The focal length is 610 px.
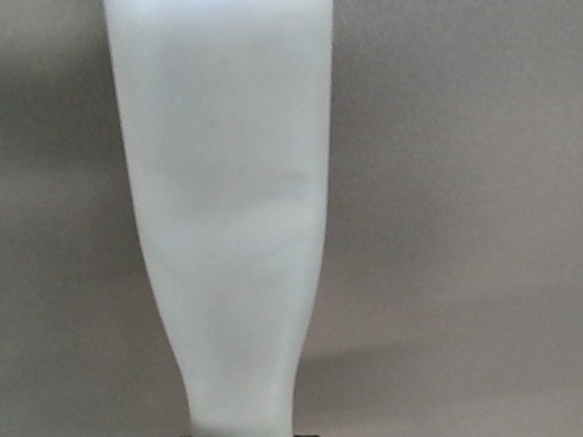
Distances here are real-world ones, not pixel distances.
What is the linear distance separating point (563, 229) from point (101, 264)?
0.430ft

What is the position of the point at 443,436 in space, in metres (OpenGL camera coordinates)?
(0.050, -0.072, -0.199)

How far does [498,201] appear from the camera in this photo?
17.1 cm

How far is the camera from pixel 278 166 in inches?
5.30

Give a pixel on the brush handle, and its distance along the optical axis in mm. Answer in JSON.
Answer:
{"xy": [226, 153], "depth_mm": 131}

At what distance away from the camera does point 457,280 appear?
0.18m

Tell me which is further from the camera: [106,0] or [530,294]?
[530,294]

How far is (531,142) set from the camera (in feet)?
0.54

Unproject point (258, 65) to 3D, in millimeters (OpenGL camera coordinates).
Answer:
(-7, 32, -128)

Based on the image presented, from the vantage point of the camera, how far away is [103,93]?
15.4 centimetres

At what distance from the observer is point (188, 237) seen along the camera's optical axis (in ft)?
0.44

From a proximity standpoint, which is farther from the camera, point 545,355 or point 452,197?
point 545,355

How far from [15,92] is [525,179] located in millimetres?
135

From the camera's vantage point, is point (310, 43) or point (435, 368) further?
point (435, 368)

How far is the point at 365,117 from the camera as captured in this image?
6.29 inches

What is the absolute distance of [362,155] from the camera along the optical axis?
16.3 centimetres

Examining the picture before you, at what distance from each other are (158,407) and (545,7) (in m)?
0.16

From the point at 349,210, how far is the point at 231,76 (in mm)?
57
